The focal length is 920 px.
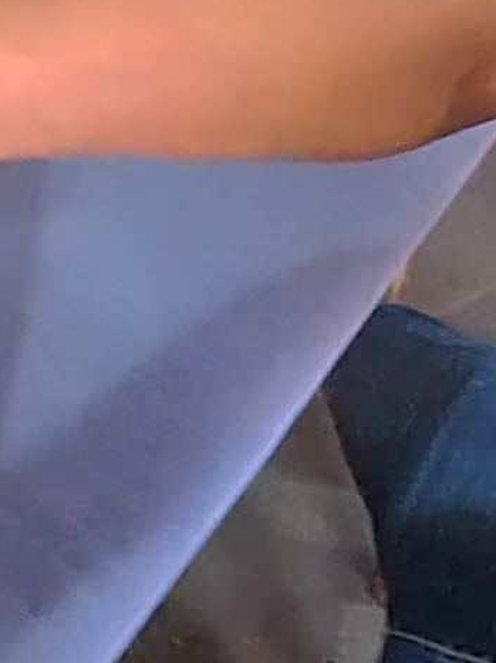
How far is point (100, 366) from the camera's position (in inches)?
17.10

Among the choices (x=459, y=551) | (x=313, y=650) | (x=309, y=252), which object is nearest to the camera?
(x=309, y=252)

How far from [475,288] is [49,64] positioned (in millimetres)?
808

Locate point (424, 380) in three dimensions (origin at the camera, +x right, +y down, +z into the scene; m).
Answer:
(0.137, 0.037, 0.731)

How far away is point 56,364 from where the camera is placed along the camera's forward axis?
431 mm

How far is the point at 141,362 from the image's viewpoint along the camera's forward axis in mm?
438

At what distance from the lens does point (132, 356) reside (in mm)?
438

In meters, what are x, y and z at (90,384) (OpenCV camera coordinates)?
(-0.072, 0.023, 0.433)

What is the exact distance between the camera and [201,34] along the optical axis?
261 millimetres

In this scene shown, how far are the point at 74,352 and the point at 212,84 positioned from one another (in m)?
0.197

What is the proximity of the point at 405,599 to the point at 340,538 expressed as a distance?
511 millimetres

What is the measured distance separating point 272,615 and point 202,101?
931mm

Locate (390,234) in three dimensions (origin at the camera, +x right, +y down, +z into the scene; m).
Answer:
(0.071, -0.049, 0.461)

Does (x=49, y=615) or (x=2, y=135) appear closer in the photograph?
(x=2, y=135)

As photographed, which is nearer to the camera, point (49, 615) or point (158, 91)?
point (158, 91)

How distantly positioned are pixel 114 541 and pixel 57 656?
49 millimetres

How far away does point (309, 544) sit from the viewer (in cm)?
113.1

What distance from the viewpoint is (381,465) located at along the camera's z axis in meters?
0.721

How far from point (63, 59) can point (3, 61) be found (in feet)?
0.063

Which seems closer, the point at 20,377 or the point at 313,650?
the point at 20,377

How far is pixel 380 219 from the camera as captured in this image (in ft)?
1.495

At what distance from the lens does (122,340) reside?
1.434 feet

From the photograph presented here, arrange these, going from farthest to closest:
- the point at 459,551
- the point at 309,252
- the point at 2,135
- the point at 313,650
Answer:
1. the point at 313,650
2. the point at 459,551
3. the point at 309,252
4. the point at 2,135
